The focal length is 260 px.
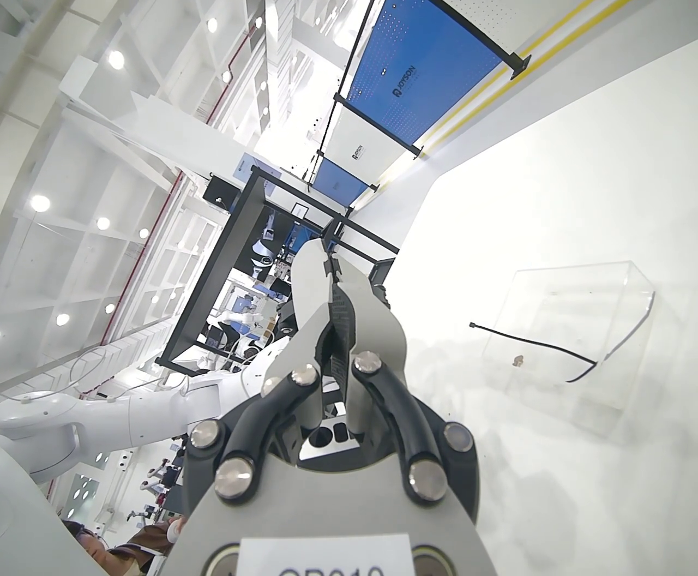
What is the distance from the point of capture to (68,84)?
7.541 ft

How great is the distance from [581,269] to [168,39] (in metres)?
4.926

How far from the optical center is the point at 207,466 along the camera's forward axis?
0.061 m

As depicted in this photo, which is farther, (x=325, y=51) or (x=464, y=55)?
(x=325, y=51)

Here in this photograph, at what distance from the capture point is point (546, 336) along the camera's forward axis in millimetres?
243

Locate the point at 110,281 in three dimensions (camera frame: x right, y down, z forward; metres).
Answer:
(-3.578, -0.095, 4.003)

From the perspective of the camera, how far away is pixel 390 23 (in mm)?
1547

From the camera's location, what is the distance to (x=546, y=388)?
221 millimetres

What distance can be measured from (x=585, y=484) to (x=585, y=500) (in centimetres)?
1.0

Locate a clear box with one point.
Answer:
[627, 306]

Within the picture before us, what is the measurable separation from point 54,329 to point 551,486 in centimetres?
506.4

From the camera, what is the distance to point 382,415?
0.073 meters

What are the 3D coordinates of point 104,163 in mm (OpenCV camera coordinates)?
(-3058, -1619, 3239)

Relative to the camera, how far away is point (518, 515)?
0.189 metres

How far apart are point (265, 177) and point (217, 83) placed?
465.3 cm

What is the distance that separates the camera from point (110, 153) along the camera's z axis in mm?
3239

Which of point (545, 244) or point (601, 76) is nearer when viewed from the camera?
point (545, 244)

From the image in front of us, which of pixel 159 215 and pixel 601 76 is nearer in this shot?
pixel 601 76
